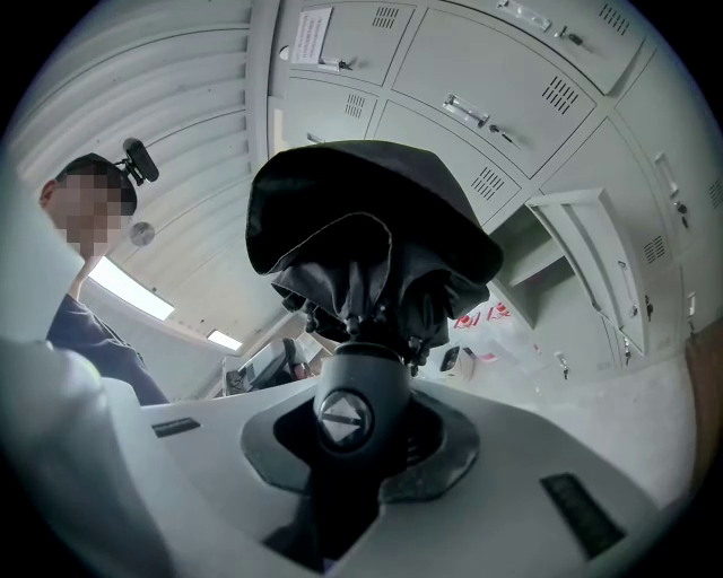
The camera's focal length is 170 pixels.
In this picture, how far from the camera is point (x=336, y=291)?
Approx. 9.4 cm
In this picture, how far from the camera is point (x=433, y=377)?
Approx. 146.4 cm
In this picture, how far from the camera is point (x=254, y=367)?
Approx. 17.9 cm
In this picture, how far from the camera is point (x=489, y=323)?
Approx. 83.7 cm
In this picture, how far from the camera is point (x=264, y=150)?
Approx. 119.3 cm
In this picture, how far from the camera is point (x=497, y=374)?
Approx. 91.3 cm
